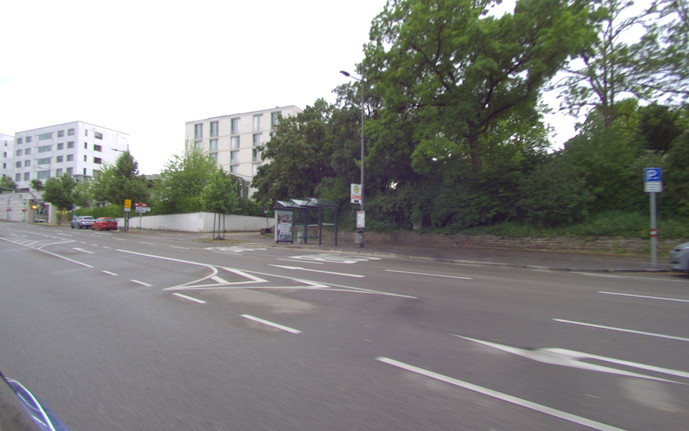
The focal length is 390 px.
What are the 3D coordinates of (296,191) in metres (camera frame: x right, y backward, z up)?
(-4.55, -36.78, 2.20)

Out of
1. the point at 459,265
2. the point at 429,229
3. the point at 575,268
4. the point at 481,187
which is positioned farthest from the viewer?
the point at 429,229

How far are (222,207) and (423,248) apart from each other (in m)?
16.2

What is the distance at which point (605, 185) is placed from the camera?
19.0m

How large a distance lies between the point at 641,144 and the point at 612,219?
7642mm

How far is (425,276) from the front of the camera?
36.2ft

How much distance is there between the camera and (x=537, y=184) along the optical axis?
1953cm

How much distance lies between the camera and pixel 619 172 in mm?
18801

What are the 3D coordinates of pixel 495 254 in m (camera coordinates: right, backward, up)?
(6.43, -16.44, -1.60)

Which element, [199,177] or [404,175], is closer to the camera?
[404,175]

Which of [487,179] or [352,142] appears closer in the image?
[487,179]

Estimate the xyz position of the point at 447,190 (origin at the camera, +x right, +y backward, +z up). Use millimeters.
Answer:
(6057, -22700, 1427)

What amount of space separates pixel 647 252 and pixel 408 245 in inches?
479

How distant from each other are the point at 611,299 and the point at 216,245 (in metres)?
24.8

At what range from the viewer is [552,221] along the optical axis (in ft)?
63.6

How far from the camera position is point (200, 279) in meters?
11.0

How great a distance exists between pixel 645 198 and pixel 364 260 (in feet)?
44.1

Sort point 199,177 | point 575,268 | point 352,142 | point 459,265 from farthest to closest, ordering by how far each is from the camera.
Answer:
point 199,177 > point 352,142 > point 459,265 > point 575,268

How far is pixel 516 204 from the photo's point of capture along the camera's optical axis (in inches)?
854

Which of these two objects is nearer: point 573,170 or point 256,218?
point 573,170

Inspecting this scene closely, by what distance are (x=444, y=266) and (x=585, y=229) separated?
8893mm

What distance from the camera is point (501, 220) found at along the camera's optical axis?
2279 cm

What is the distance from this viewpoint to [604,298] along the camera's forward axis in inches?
294
